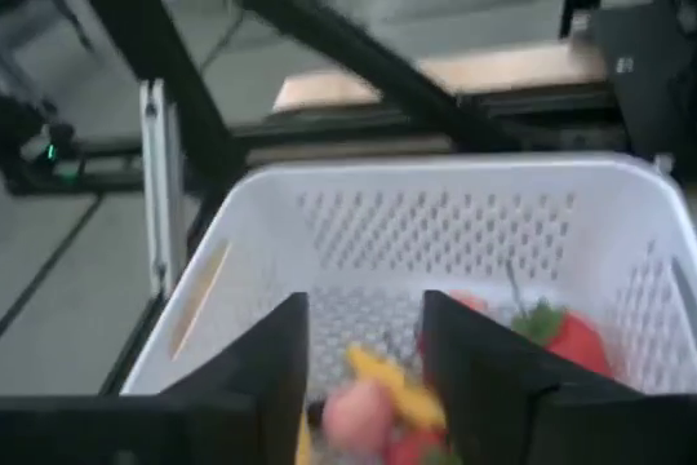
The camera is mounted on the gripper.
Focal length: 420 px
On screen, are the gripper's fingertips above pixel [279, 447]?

Yes.

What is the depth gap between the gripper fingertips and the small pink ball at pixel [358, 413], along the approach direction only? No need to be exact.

Roughly 0.05 metres ahead of the tips.

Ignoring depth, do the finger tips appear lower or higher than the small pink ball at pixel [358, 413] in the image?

In the image, the finger tips appear higher than the small pink ball at pixel [358, 413].

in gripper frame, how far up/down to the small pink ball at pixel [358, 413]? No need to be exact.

Go 0.08 metres down.

